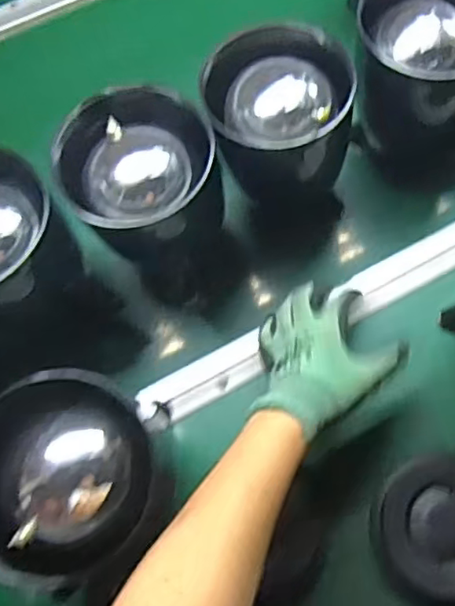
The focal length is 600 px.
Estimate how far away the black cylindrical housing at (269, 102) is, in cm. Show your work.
Endpoints: (278, 23), (278, 201)
Real span ~ 15.8 cm
Apparent span = 201 - 23 = 178 px
Depth = focal length * real span / apparent span = 600 * 15.8 / 178 = 53.3 cm
